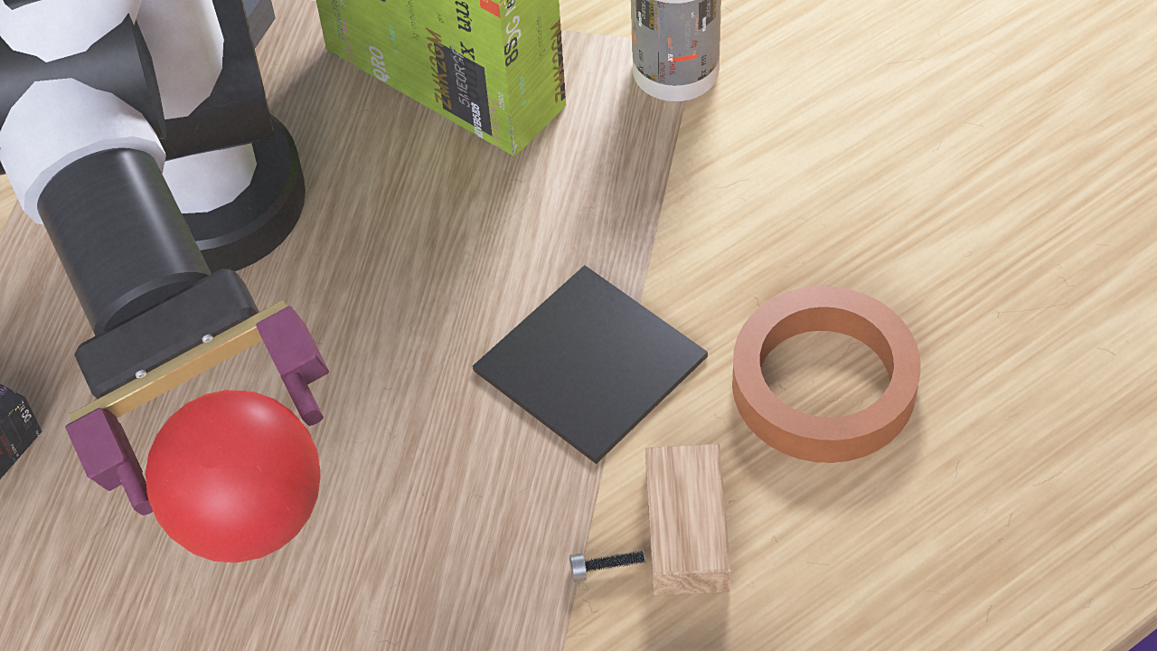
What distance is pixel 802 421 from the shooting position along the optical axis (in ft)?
3.62

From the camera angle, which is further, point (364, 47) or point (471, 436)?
point (364, 47)

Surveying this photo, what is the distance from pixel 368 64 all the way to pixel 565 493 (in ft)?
1.13

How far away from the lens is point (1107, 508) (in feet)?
3.58

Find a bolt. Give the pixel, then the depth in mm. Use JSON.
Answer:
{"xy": [602, 563], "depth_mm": 1071}

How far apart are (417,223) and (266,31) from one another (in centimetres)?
19.9

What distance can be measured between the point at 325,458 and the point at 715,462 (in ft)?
0.73

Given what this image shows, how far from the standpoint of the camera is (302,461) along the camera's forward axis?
86.8 cm

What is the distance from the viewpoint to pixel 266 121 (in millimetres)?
1130

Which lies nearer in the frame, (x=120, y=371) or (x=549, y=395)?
(x=120, y=371)

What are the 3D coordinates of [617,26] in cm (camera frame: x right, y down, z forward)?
(2.6, -19.9, 131.7)

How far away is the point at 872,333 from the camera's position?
3.761 feet

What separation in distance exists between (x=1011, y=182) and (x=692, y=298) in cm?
21.6

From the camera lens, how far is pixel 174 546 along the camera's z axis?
3.610ft

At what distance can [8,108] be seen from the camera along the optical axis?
3.041 feet

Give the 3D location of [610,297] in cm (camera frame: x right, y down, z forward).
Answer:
(1.9, -1.7, 118.1)

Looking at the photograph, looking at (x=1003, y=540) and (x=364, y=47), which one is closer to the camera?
(x=1003, y=540)

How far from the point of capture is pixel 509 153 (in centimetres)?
125.4

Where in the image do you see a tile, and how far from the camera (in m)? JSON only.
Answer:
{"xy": [590, 363], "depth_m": 1.154}
